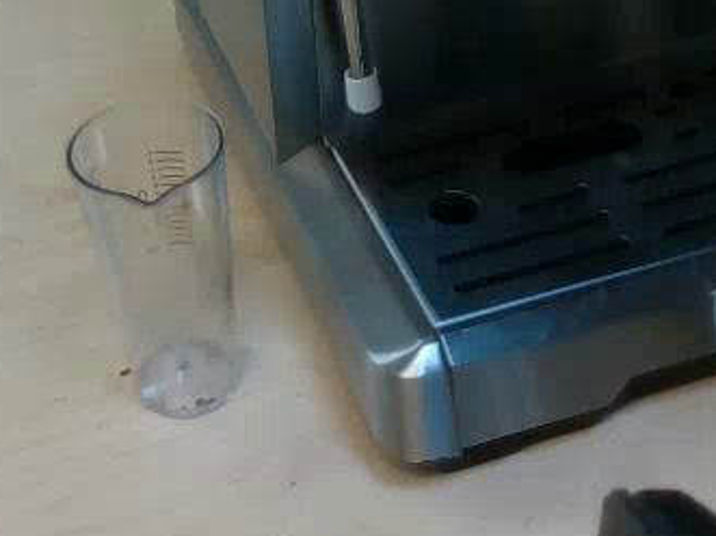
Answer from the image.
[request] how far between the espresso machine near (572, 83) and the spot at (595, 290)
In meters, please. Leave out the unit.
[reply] 0.119
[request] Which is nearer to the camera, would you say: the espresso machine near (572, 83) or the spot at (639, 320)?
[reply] spot at (639, 320)
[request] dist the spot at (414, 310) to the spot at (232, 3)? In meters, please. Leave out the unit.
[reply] 0.159
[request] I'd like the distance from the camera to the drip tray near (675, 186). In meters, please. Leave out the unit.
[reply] 0.490
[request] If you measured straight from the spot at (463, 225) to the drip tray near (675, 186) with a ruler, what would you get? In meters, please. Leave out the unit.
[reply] 0.079
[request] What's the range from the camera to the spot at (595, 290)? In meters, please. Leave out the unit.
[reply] 0.454
